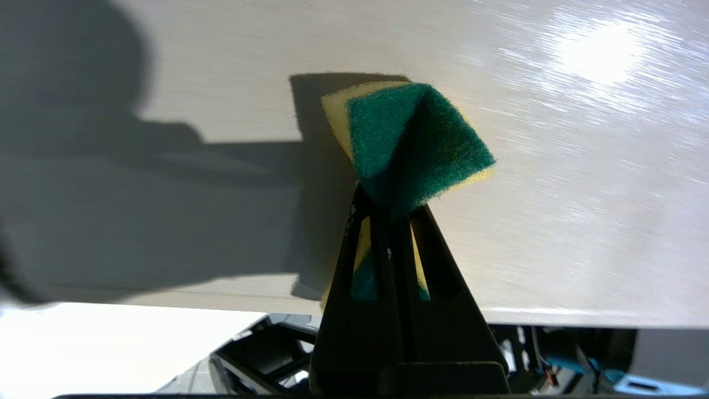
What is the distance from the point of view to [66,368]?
0.21 metres

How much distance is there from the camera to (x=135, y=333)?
22.9 cm

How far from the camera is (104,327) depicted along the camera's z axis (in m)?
0.22

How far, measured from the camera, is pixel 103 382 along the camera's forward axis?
0.23 meters

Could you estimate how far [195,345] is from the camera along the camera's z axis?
10.26 inches

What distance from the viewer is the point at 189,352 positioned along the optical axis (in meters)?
0.26

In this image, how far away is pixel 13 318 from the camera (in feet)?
0.61

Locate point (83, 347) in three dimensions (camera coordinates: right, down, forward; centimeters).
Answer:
(-16.2, 8.5, 21.1)

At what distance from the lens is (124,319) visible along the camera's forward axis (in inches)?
8.77

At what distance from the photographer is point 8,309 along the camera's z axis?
0.602ft

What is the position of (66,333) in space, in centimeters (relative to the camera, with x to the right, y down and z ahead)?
(-16.6, 7.4, 20.4)

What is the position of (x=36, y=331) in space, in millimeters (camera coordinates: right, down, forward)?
(-174, 69, 194)
